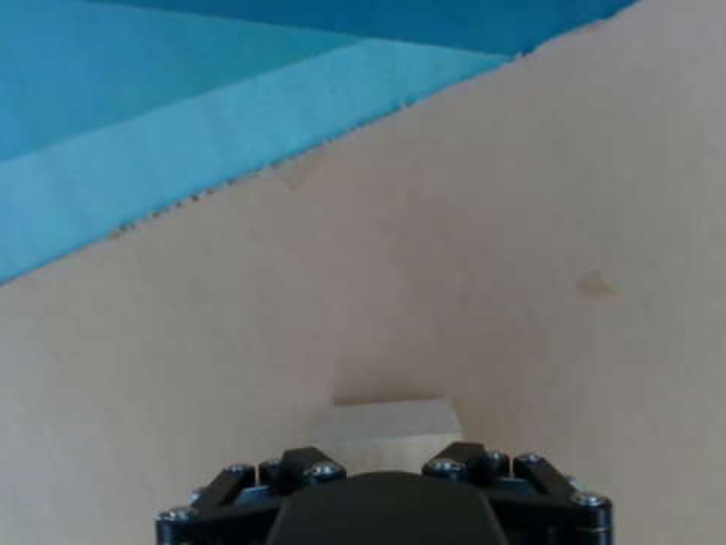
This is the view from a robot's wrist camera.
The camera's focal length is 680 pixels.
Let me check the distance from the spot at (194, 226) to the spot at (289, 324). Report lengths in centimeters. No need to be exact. 6
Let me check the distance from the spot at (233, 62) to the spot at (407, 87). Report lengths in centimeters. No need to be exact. 8
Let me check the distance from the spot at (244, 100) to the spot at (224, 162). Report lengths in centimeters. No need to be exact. 3
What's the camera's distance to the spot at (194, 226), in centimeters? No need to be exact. 32
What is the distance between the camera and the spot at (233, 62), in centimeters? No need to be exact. 31
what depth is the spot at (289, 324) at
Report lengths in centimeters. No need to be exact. 31
